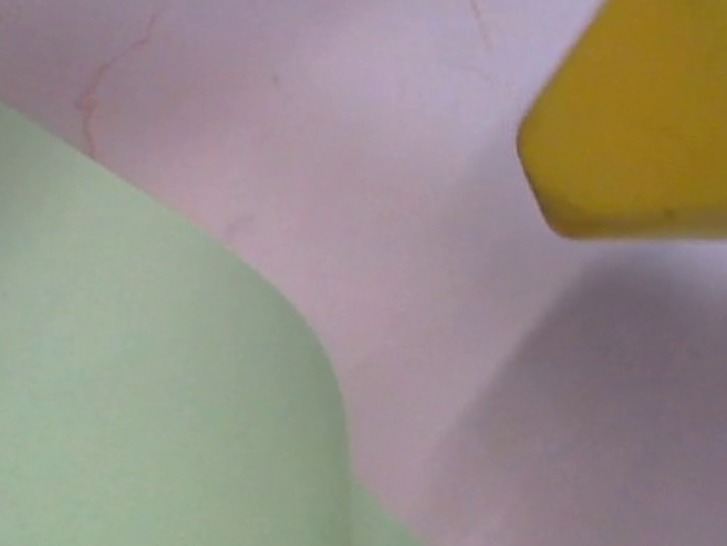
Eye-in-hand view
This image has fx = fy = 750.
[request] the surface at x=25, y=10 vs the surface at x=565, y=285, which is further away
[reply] The surface at x=565, y=285.
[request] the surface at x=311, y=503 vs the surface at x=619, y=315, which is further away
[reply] The surface at x=619, y=315.
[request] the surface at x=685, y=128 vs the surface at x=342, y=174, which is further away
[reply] The surface at x=342, y=174.
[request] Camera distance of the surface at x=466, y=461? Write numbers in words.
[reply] Sixteen centimetres.
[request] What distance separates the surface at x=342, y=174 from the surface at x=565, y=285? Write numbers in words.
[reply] Six centimetres.
